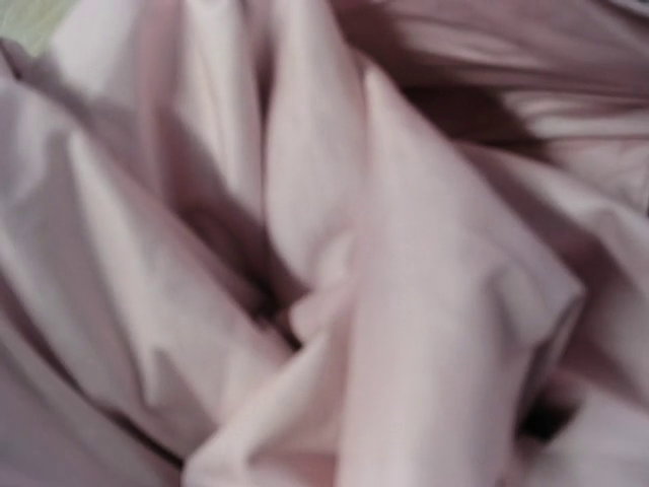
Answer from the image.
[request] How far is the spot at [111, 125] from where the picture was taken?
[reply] approx. 11.6 centimetres
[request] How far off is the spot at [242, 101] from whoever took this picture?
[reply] approx. 11.0 centimetres
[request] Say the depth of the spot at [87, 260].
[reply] approx. 10.8 centimetres
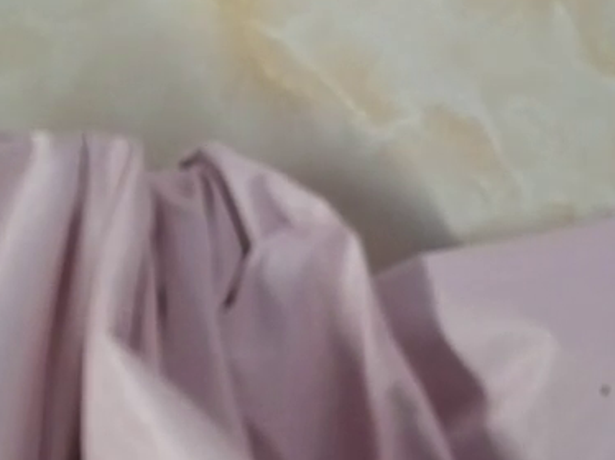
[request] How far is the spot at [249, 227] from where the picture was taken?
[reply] approx. 11.8 centimetres
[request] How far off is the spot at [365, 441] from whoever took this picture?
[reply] approx. 10.7 centimetres
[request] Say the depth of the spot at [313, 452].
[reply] approx. 10.9 centimetres
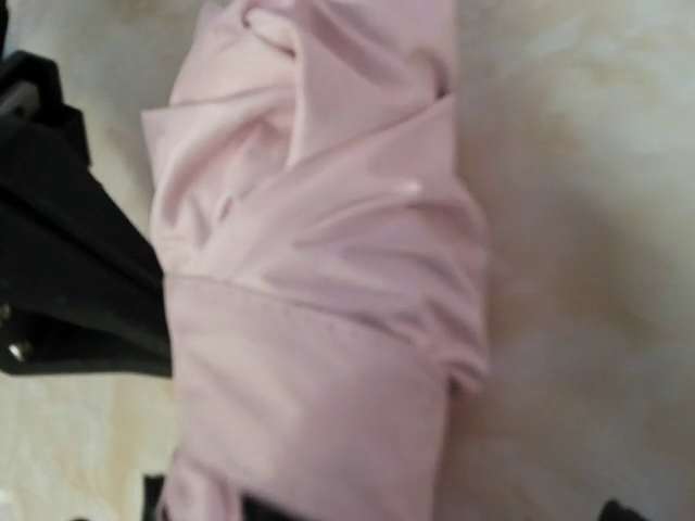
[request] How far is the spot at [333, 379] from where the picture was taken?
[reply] approx. 8.3 centimetres
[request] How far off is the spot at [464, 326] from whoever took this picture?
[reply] approx. 9.5 centimetres
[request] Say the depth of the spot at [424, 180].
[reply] approx. 9.4 centimetres
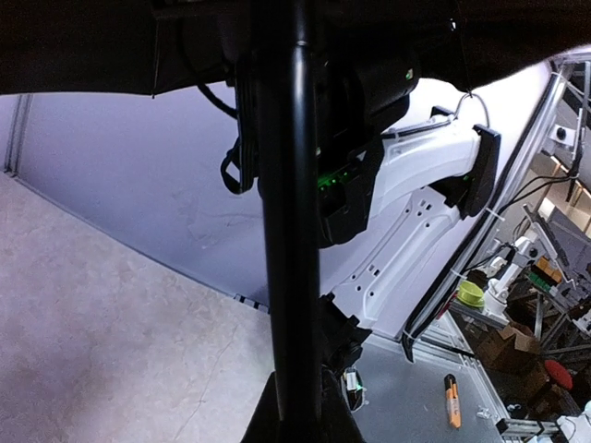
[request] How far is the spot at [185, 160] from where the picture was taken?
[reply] approx. 58.2 centimetres
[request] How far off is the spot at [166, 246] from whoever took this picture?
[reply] approx. 64.0 centimetres
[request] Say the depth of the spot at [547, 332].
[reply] approx. 254.4 centimetres
